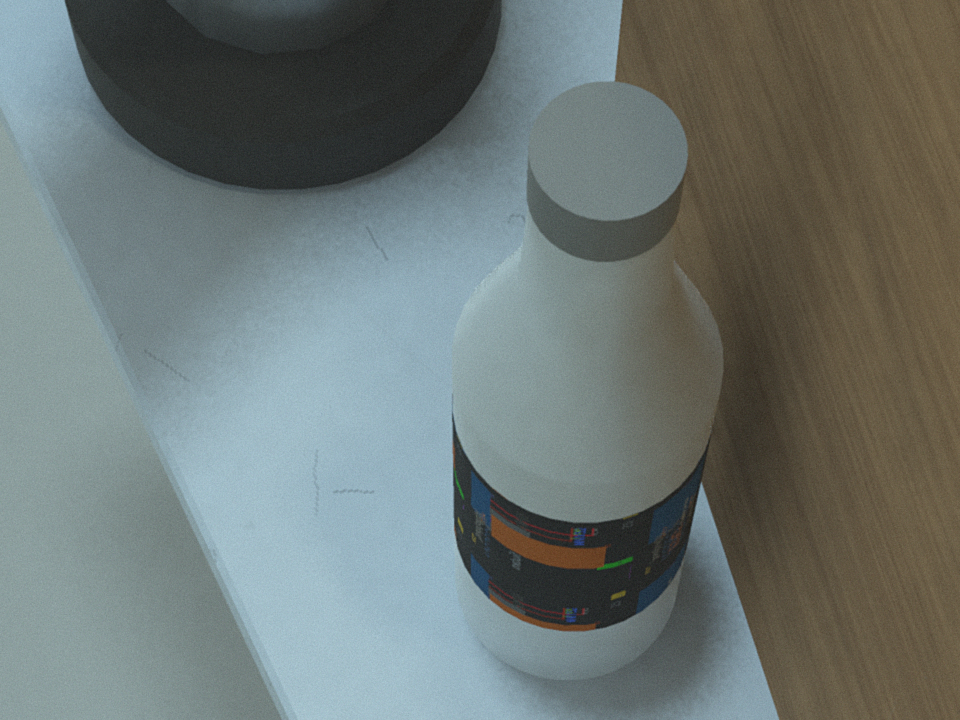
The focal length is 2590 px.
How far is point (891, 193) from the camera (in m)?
0.463
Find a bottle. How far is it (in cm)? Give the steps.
Pixel: (584, 397)
Opposite edges: (452, 380), (721, 380)
Size in pixels = 721 − 452 = 269 px
True size ≈ 5.9 cm
Depth = focal length × true size / size in pixels = 2590 × 5.9 / 269 = 56.8 cm
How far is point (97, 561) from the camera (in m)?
1.488
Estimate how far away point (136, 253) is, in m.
0.736
